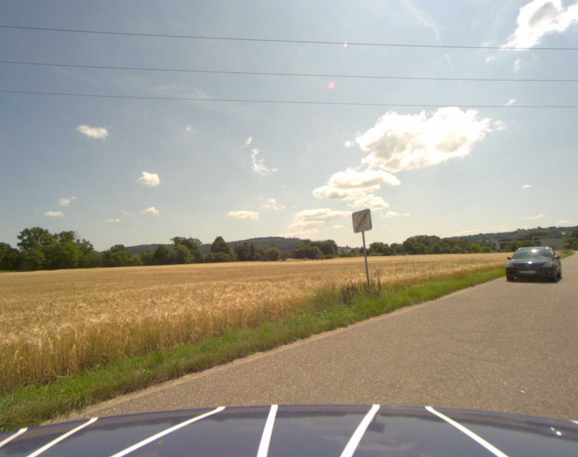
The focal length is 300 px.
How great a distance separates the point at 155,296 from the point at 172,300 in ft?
4.76

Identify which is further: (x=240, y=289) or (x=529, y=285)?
(x=529, y=285)

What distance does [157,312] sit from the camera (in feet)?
22.0

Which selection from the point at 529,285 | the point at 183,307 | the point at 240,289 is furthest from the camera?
the point at 529,285

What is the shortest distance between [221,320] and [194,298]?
230 centimetres

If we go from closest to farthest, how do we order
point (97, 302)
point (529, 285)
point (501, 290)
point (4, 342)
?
point (4, 342) < point (97, 302) < point (501, 290) < point (529, 285)

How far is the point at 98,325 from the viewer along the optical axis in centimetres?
536

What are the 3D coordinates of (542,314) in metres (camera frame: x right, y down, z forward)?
(6.33, 2.17, 7.71)

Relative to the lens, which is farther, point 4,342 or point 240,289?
point 240,289

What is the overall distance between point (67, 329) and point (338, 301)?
686 centimetres

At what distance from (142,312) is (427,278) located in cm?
1220

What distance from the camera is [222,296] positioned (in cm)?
891

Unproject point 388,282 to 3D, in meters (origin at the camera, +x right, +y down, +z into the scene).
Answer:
(3.92, 2.16, 12.00)

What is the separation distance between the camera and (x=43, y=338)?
459cm

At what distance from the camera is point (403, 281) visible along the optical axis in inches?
499

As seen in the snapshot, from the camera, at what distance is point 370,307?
744cm

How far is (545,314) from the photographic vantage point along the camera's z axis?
7638 millimetres

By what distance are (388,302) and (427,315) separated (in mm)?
1136

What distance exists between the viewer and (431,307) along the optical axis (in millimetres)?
9070

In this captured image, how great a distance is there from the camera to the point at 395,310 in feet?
25.9

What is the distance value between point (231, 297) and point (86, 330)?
13.6ft

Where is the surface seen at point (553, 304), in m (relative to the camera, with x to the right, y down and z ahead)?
(7.58, 2.22, 8.88)
